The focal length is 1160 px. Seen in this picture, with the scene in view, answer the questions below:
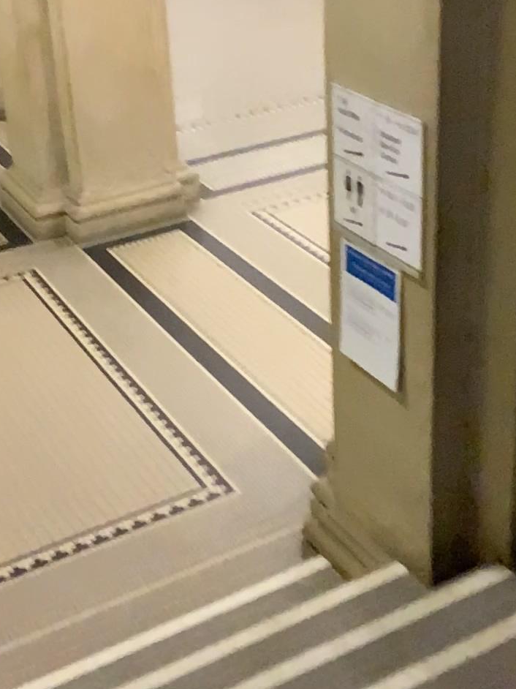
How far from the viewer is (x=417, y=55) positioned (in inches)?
113

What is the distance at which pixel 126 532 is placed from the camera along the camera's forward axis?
4466 millimetres

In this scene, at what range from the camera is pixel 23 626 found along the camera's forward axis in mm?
4073

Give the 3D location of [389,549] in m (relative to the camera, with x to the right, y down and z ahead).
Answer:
(0.42, 0.65, 3.77)

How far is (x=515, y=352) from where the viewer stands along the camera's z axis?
3.15 meters

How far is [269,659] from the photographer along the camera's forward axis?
11.0 feet

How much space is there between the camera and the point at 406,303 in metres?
3.23

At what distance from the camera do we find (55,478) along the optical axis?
4.78 metres

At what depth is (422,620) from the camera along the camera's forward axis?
3.37m

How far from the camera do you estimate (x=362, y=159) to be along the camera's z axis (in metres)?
3.21
